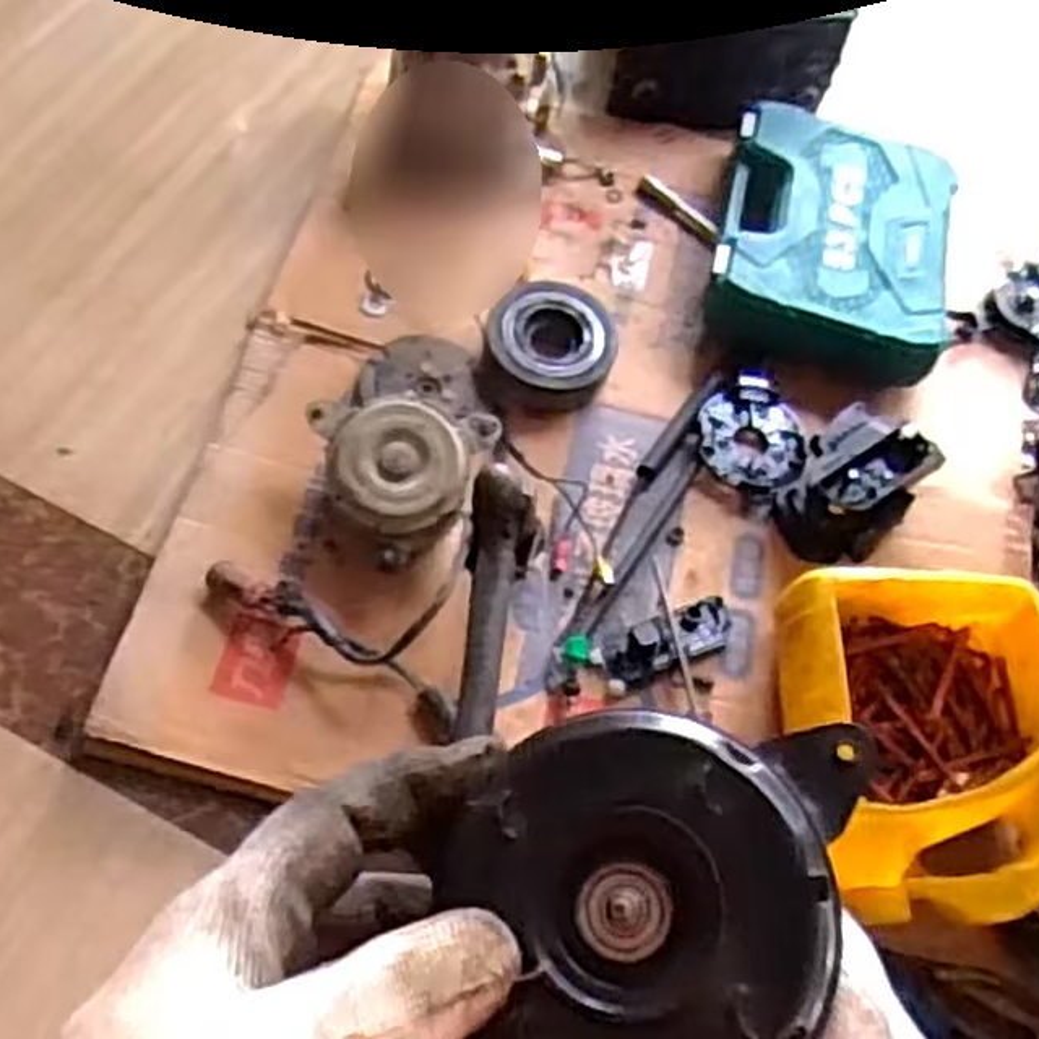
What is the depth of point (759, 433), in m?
0.921
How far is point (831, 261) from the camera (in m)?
0.957
